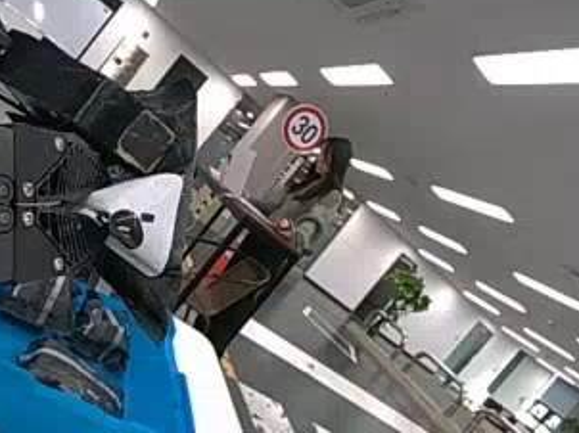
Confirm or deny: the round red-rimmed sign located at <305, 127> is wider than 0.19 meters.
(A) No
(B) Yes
B
